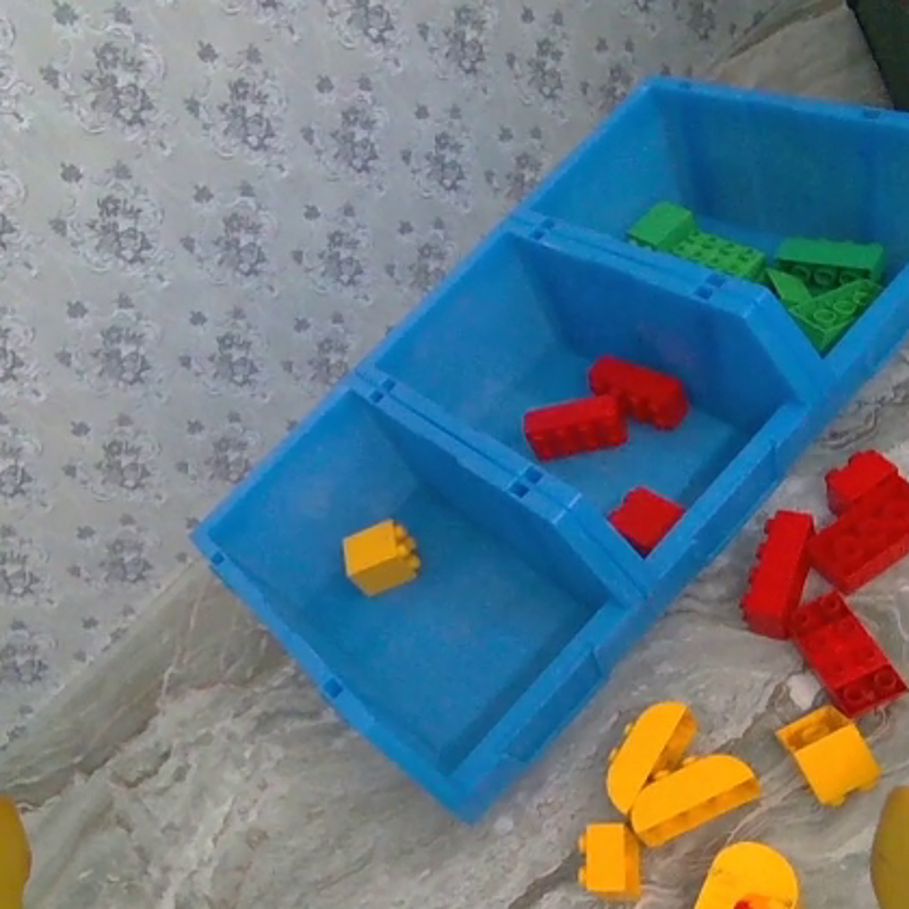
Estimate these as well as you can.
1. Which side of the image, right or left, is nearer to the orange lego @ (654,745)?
right
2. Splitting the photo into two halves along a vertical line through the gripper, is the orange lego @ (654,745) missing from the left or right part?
left
